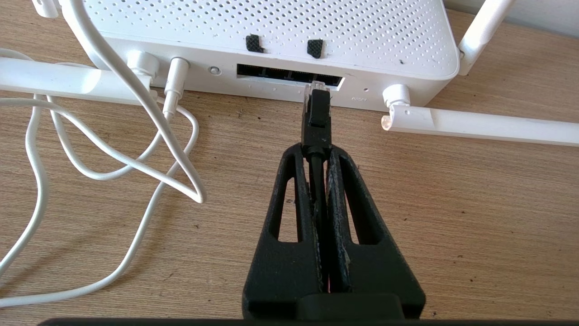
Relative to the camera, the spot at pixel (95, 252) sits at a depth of 12 centimeters.
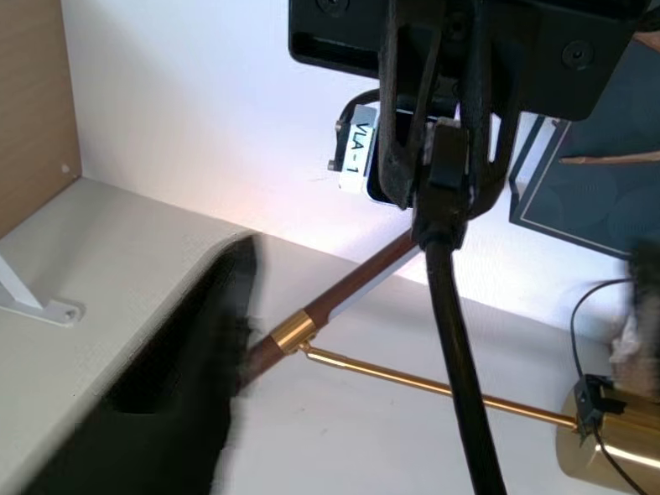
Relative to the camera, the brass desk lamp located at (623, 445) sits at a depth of 53 centimeters.
